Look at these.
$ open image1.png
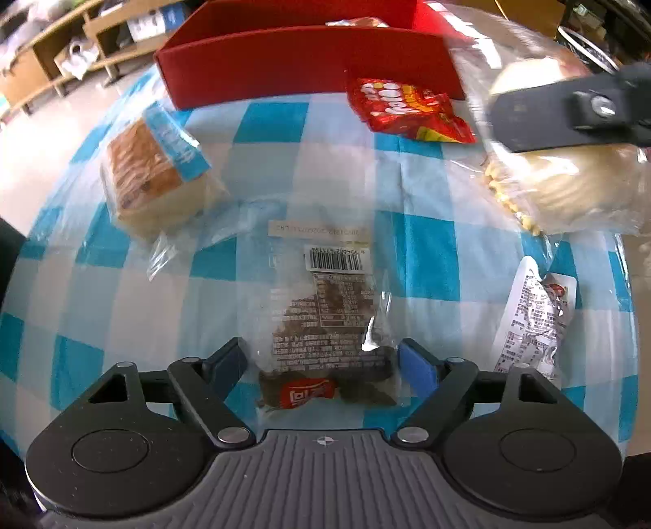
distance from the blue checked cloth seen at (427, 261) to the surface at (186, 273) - 5.8 in
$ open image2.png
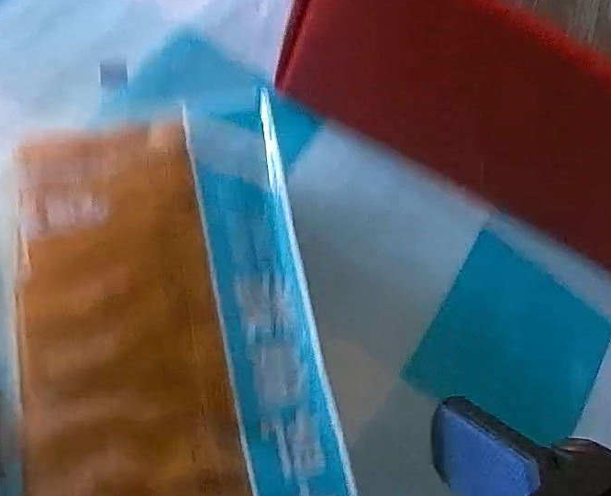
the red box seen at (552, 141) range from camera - 6.7 in
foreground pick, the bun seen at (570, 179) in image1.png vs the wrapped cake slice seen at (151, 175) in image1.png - the bun
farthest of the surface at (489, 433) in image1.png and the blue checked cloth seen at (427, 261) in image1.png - the blue checked cloth seen at (427, 261) in image1.png
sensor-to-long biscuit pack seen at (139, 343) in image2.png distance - 5.1 in
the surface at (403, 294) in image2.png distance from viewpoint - 7.4 in
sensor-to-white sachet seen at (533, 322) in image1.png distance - 6.1 in
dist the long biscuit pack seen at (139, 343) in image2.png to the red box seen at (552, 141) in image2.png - 4.5 in
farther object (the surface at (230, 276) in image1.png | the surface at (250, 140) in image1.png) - the surface at (250, 140) in image1.png
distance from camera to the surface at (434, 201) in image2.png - 7.9 in
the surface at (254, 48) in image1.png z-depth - 7.5 in
